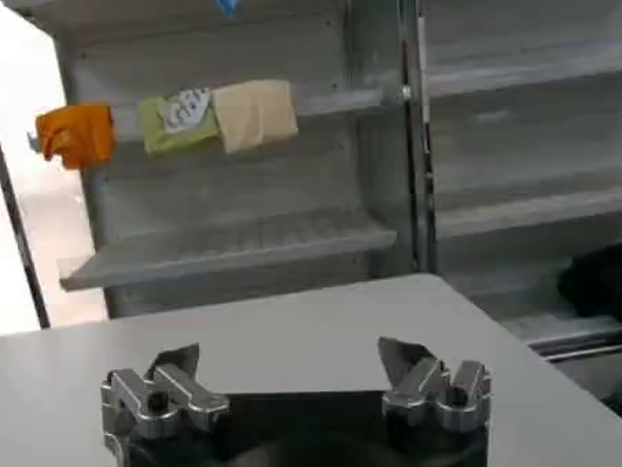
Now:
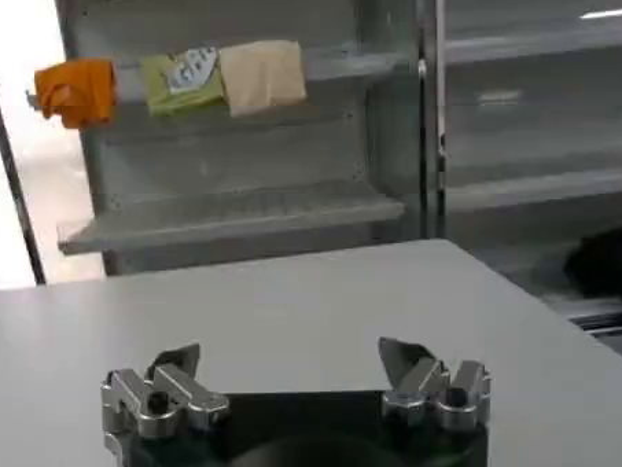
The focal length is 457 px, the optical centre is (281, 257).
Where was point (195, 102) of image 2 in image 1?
[191, 141]
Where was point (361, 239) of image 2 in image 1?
[357, 265]
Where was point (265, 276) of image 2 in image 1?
[261, 315]
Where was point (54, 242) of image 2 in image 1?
[55, 278]
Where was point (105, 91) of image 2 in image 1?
[103, 133]
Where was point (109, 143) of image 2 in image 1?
[108, 180]
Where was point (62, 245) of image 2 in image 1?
[63, 281]
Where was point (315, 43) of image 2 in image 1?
[306, 78]
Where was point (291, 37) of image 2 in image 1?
[282, 75]
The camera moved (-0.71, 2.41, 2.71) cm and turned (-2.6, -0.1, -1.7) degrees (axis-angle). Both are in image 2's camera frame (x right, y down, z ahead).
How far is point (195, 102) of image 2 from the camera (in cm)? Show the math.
Same point in image 1: (191, 141)
Lens distortion: small
Without the rotation = (191, 141) rotated by (2.6, 0.1, 1.7) degrees = (195, 116)
Shift in y = 116 - 102 = 14 px
Pixels from centre = 116 - 257 = -141 px
Depth = (focal length * move down - pixels from centre * move ahead) / shift = (457 * 2.41 - (-141) * 2.71) / 14 = (1101.37 - (-382.11)) / 14 = 1483.48 / 14 = 106.0 cm
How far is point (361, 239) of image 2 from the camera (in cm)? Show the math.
Same point in image 1: (357, 265)
Lens distortion: small
Without the rotation = (357, 265) rotated by (2.6, 0.1, 1.7) degrees = (358, 247)
Shift in y = 247 - 239 = 8 px, too small to triangulate
Estimated depth ~ 154.7 cm
